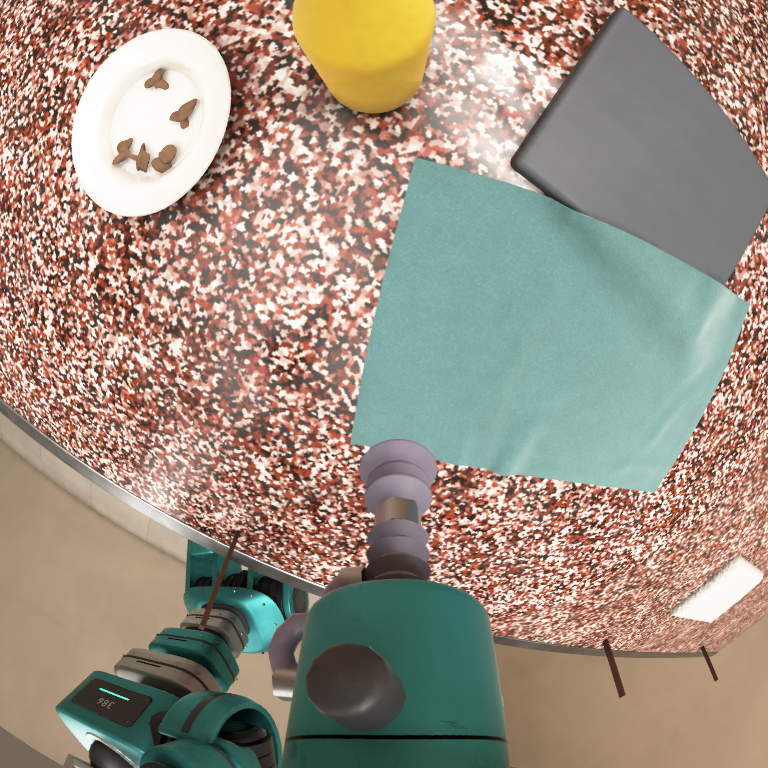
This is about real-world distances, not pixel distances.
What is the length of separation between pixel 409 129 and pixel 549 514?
0.385 metres

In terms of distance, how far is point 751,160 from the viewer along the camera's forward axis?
183mm

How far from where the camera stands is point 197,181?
9.37 inches

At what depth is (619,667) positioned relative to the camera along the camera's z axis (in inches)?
51.06

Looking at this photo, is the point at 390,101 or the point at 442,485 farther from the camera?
the point at 442,485

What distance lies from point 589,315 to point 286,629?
0.296 metres

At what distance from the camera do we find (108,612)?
1.365 meters

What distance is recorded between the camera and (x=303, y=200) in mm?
247

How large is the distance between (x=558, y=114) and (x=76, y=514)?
255.7cm

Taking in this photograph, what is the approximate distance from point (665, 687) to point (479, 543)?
176.2 centimetres

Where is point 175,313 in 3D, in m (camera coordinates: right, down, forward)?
(-0.174, -0.059, 0.287)

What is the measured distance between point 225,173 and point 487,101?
0.192 meters

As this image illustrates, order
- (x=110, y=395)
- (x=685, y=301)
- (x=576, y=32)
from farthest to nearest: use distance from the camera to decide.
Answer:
(x=110, y=395)
(x=685, y=301)
(x=576, y=32)

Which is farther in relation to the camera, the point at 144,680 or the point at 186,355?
the point at 144,680

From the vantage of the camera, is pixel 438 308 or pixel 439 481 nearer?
pixel 438 308

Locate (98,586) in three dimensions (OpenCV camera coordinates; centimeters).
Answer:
(-149.0, 105.7, 143.4)

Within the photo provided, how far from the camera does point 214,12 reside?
17.3cm

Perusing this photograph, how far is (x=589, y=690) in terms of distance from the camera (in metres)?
1.347

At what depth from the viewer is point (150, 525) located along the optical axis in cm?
175.3

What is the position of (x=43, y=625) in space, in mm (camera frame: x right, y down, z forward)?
(-1631, 1157, 1070)

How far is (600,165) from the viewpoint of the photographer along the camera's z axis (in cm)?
21.0

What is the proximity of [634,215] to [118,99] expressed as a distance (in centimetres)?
40.7

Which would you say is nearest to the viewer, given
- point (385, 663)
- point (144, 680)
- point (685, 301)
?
point (385, 663)
